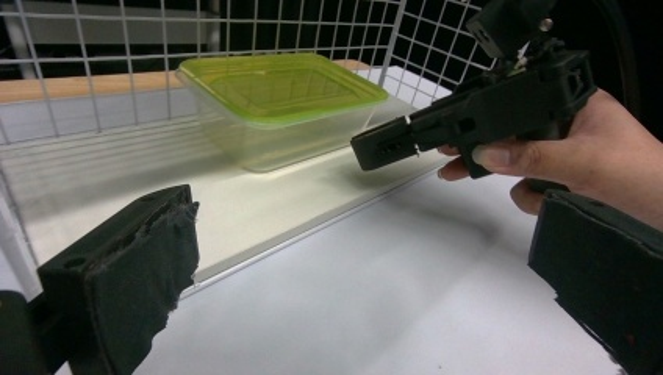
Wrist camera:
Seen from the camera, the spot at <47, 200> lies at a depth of 18.8cm.
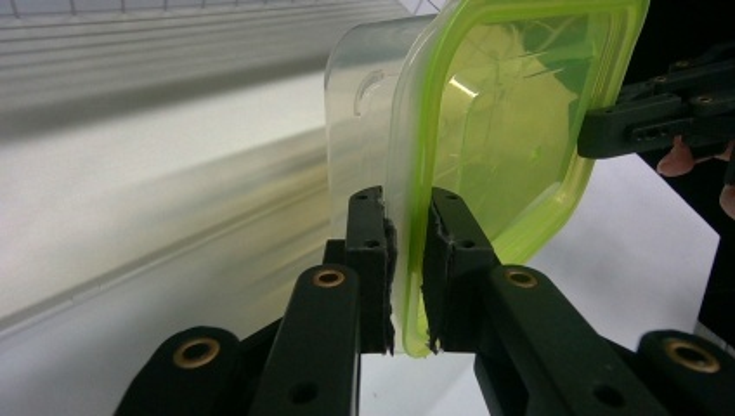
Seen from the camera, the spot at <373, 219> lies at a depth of 9.2cm.
